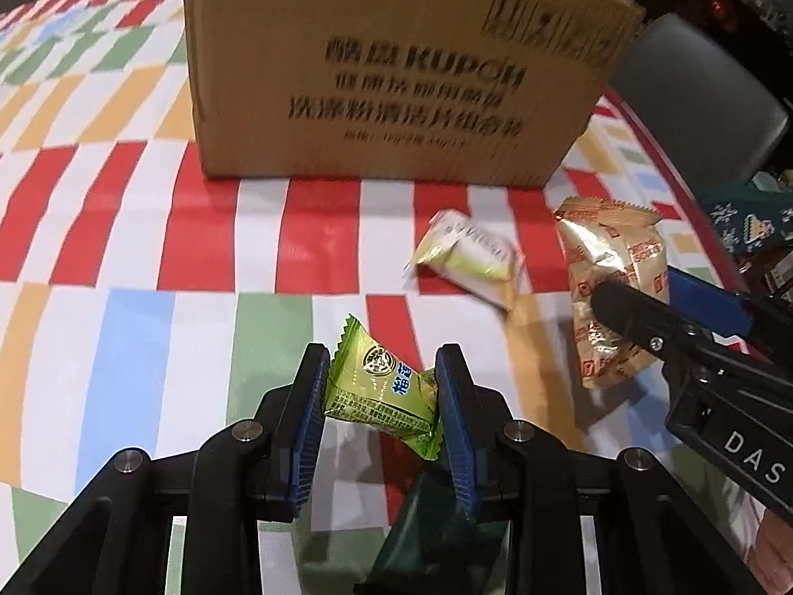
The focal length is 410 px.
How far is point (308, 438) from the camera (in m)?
0.079
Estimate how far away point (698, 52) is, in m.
0.530
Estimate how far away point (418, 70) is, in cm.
18.3
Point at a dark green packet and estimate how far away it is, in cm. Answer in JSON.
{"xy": [434, 557], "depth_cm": 12.6}
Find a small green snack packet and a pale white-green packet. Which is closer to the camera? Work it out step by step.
Small green snack packet: pixel (381, 392), depth ≈ 11.0 cm
Pale white-green packet: pixel (470, 257), depth ≈ 19.7 cm
Compare the depths: 11.0 < 19.7
Answer: small green snack packet
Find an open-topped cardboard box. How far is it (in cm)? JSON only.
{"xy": [387, 70], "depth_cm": 18.2}
